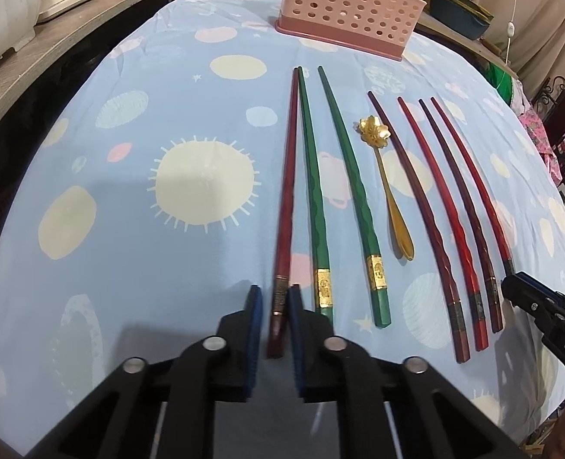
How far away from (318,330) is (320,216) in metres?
0.074

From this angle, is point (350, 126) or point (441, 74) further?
point (441, 74)

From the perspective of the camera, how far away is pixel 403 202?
167mm

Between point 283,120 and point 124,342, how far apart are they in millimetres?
174

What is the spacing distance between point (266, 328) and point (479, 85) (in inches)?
21.54

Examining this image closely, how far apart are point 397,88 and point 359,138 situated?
0.117 m

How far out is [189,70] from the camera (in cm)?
20.1

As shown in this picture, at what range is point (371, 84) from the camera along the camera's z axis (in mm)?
233

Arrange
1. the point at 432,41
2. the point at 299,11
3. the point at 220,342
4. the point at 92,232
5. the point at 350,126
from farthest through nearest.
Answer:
the point at 432,41
the point at 299,11
the point at 350,126
the point at 92,232
the point at 220,342

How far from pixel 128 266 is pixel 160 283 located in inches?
0.82

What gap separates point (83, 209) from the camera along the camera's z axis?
0.421ft

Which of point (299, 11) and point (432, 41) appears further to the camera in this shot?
point (432, 41)

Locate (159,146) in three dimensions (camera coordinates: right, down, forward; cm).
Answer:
(-8.1, -5.5, 15.7)

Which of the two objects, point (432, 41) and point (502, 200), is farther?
point (432, 41)

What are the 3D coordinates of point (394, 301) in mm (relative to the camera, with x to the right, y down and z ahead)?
(62, 40, 134)

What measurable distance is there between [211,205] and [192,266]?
0.120 feet

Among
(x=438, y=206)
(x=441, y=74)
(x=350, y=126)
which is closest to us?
(x=438, y=206)

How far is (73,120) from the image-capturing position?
0.160 m

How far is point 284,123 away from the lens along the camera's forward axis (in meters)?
0.182

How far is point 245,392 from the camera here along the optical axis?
0.066 m

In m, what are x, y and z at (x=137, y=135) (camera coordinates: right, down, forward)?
(-0.101, -0.066, 0.158)

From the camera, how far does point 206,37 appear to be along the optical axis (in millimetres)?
237

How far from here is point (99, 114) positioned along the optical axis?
16.4 cm
